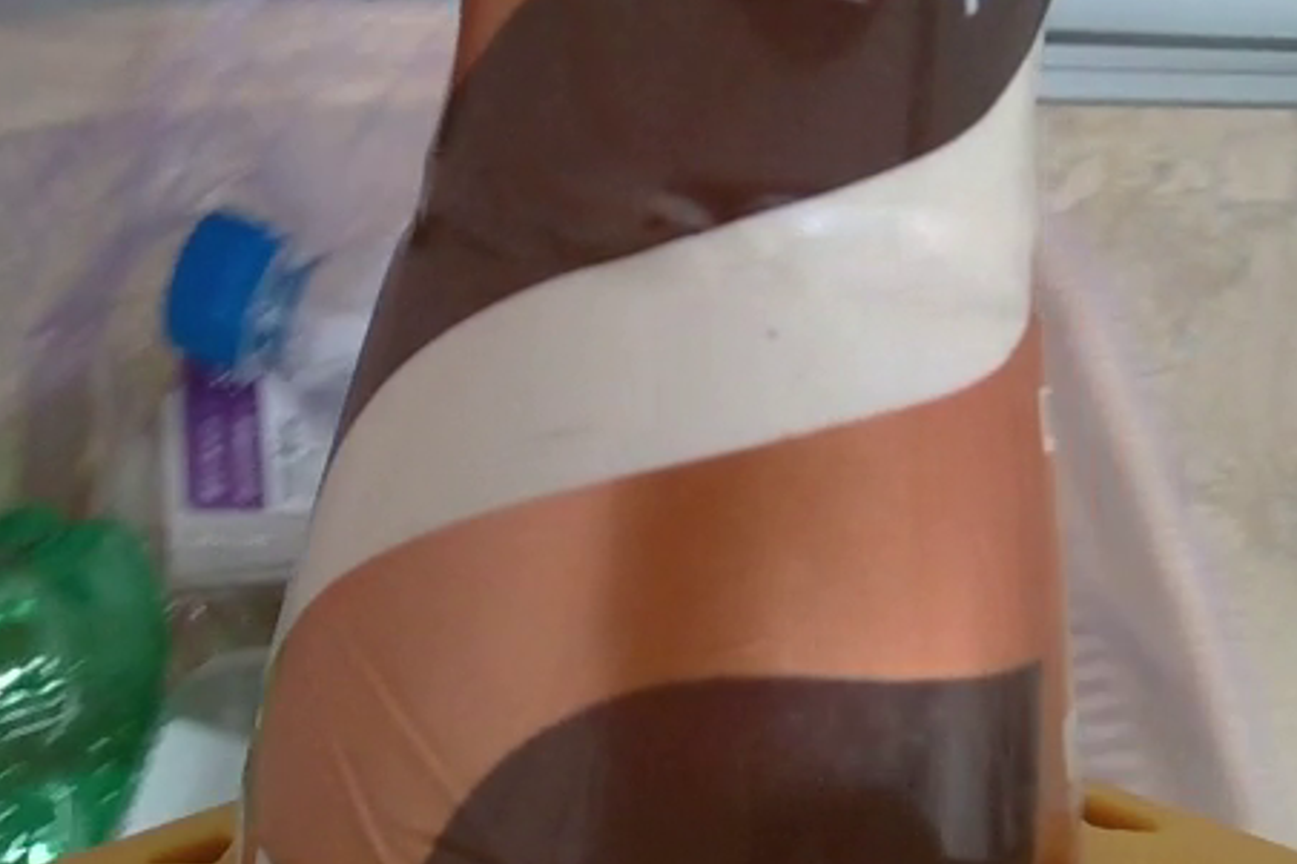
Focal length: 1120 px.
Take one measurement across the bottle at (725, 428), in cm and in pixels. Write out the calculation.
Real size ≈ 4.0 cm
Edges: (346, 418), (1046, 438)
Size in the image = sqrt((1046 - 346)^2 + (438 - 418)^2) = 700 px
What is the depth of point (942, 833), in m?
0.05
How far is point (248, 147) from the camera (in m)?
0.23
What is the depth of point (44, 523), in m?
0.22
